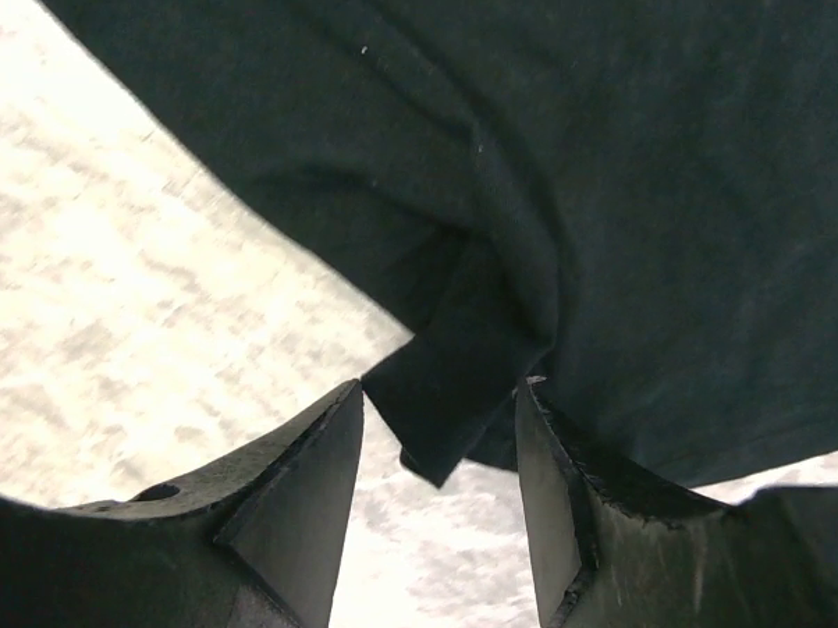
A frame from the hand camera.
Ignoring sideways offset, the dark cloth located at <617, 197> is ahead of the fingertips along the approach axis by 5.7 centimetres.
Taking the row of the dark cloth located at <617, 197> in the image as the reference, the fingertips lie below it.
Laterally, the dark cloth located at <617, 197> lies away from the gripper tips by 5.4 centimetres right.
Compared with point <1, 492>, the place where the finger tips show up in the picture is higher.
